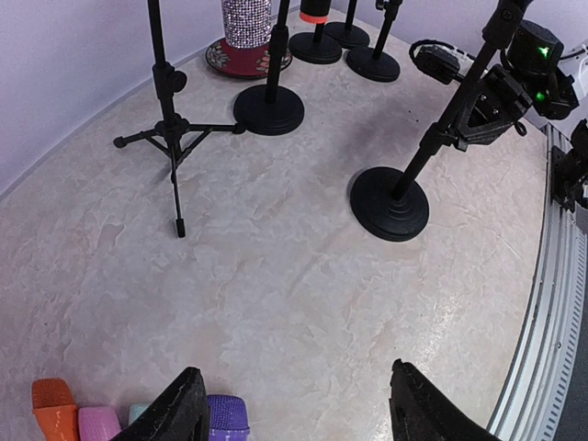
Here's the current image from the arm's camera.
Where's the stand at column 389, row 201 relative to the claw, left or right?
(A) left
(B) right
(B)
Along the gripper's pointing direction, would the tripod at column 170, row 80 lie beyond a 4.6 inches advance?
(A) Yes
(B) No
(A)
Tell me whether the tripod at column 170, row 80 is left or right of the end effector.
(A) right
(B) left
(B)
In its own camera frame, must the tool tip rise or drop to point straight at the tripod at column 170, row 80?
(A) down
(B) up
(B)
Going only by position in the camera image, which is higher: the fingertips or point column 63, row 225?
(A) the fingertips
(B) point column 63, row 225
(B)
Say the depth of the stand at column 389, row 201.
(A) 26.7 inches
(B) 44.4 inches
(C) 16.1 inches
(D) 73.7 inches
(C)
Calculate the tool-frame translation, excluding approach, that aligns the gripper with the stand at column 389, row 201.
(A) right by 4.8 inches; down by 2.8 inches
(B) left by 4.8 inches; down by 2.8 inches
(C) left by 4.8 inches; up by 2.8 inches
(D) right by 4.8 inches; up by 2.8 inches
(A)
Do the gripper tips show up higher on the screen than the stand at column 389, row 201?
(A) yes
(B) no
(B)
